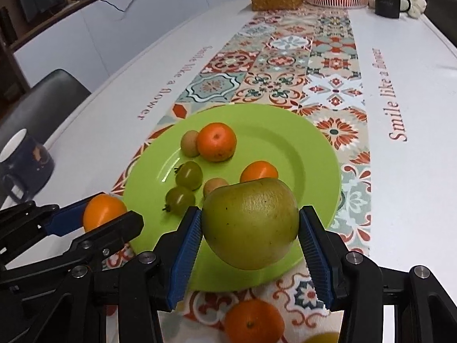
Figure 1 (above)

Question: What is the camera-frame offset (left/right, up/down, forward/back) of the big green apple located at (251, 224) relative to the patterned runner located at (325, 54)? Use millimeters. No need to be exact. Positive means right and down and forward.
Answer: -143, 209, -324

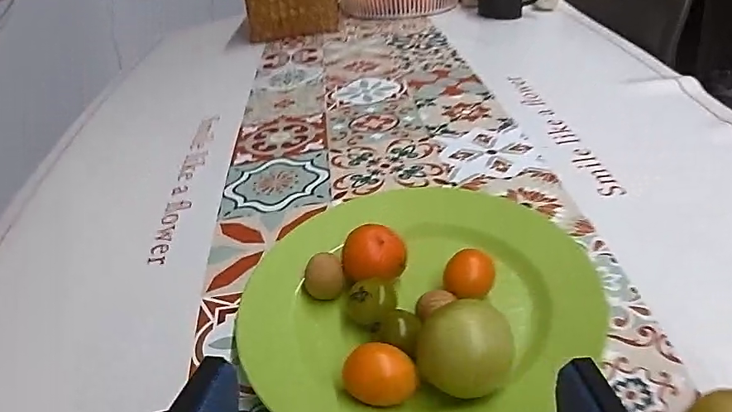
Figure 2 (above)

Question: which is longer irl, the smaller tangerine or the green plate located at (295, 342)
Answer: green plate

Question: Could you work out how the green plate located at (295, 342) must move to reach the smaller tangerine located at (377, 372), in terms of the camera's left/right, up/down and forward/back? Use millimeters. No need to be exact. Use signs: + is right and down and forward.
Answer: 50, 4, -46

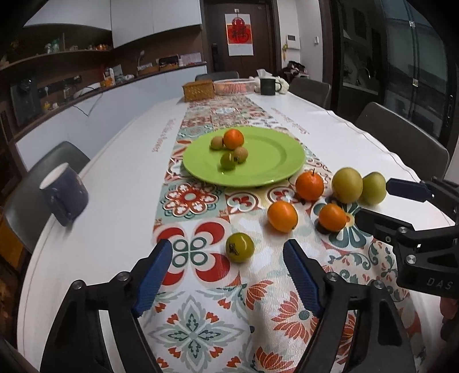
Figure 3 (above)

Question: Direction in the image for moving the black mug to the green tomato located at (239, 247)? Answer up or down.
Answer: down

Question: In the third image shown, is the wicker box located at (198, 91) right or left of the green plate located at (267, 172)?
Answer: left

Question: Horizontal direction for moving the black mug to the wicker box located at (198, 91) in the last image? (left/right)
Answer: left

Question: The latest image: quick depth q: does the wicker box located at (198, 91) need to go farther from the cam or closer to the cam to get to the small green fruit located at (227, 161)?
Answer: closer

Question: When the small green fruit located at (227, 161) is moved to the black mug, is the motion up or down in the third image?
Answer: up

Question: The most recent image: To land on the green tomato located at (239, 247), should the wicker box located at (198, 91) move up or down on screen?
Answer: down

